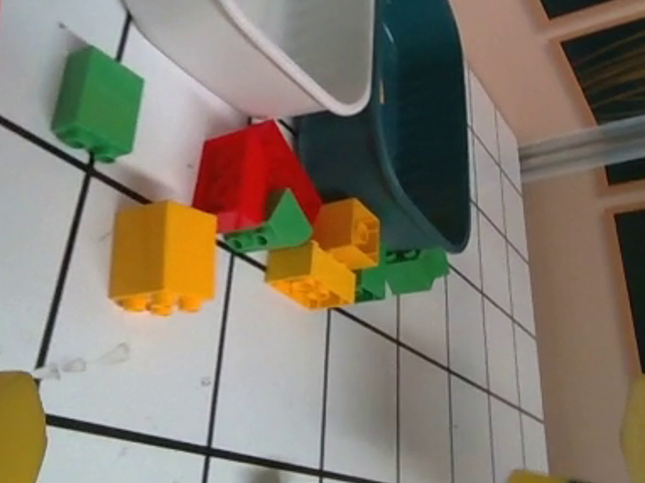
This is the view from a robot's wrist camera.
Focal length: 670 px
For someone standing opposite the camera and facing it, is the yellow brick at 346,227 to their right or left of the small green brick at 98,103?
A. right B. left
B. left
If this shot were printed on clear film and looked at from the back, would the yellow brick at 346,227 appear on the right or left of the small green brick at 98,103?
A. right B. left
B. left
